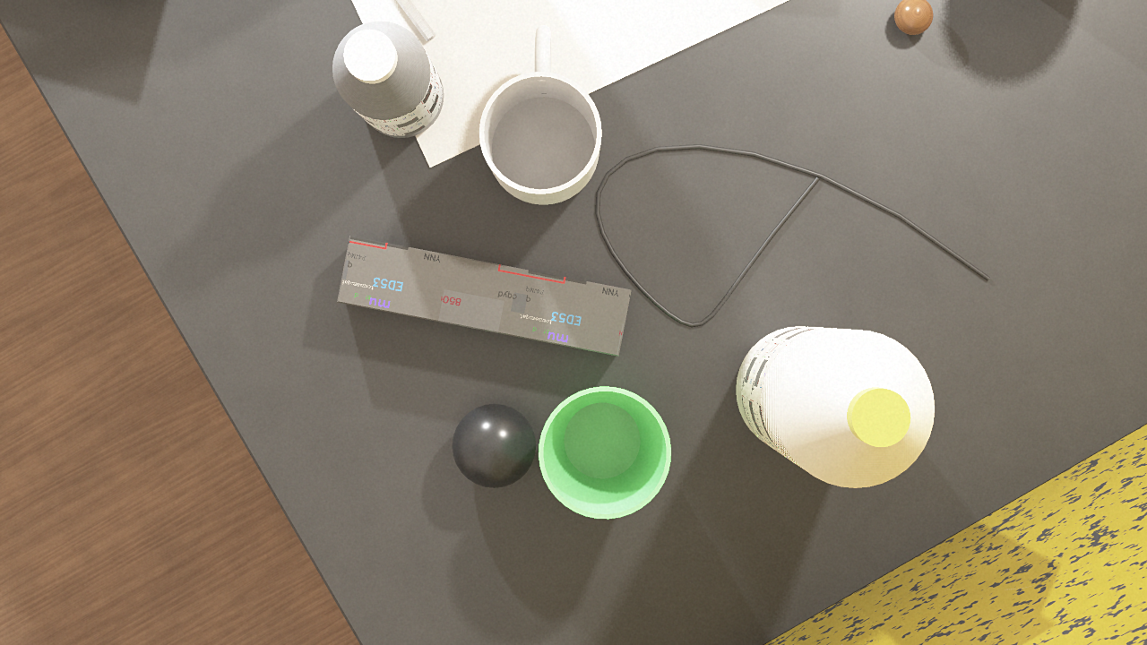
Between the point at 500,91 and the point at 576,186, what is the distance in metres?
0.084

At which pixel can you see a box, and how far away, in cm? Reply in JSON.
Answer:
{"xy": [484, 296], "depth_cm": 112.7}

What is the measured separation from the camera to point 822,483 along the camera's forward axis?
3.841 feet

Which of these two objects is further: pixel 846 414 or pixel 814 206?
pixel 814 206

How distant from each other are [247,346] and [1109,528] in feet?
1.898

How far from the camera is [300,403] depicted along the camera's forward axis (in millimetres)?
1170

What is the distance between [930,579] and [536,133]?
15.71 inches

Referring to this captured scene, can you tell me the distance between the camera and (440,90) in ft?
3.726

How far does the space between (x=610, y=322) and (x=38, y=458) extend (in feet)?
3.048

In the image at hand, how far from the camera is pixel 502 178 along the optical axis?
1062mm

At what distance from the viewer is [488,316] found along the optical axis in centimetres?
112.7

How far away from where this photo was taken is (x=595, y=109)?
106.2 centimetres

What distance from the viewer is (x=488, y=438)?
1.114 metres

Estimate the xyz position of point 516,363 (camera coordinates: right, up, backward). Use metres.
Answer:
(-0.039, -0.028, -1.170)

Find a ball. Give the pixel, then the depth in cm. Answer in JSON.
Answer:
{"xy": [494, 445], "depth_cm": 111.4}

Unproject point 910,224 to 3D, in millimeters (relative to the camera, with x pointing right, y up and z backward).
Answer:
(233, 68, -1166)

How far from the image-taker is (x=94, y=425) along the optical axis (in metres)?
1.820

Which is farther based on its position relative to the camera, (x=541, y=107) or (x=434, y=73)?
(x=541, y=107)

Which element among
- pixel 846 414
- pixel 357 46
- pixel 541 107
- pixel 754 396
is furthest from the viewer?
pixel 541 107
